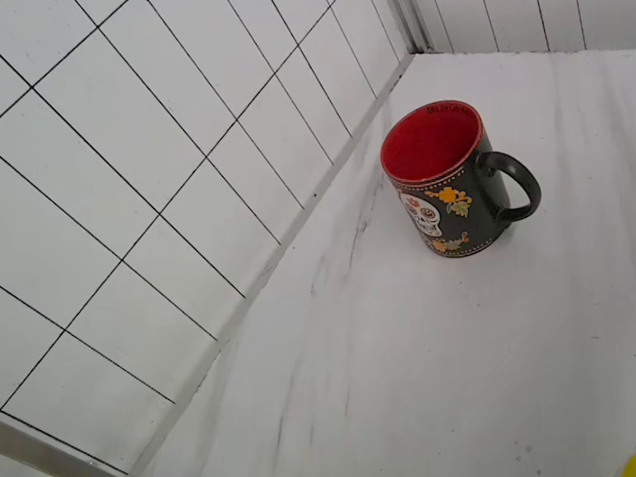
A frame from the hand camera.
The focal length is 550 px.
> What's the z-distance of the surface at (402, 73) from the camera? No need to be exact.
32 in
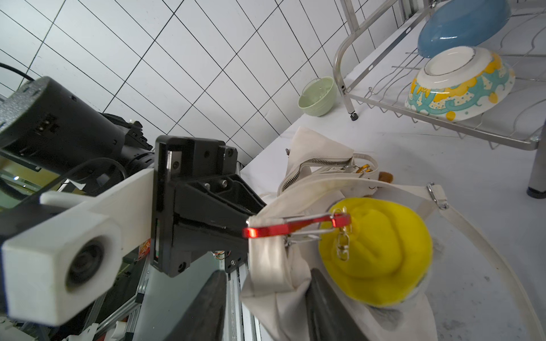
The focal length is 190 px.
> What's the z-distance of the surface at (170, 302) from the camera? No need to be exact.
23 in
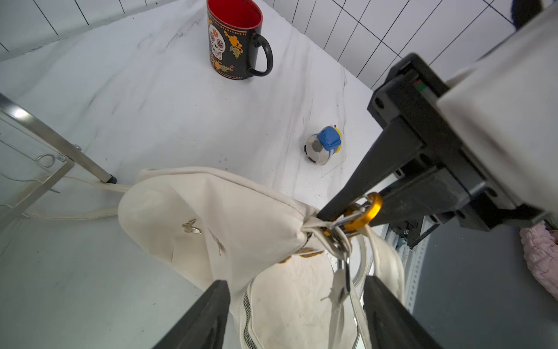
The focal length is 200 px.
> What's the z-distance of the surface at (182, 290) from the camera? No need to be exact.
11 in
